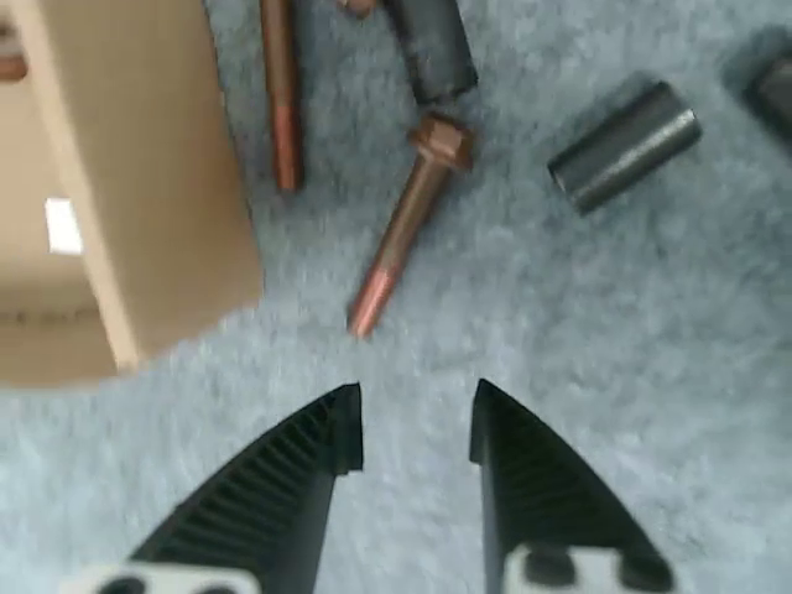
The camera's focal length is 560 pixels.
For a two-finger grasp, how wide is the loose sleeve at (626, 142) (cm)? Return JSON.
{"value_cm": 1.8}

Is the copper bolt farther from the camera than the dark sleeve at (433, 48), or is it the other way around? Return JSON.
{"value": "copper bolt"}

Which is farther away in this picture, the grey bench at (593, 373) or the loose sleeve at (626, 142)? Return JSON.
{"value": "grey bench"}

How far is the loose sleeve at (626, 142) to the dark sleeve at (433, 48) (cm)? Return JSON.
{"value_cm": 5.4}

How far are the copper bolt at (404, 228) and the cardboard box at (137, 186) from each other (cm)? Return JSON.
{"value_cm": 7.3}

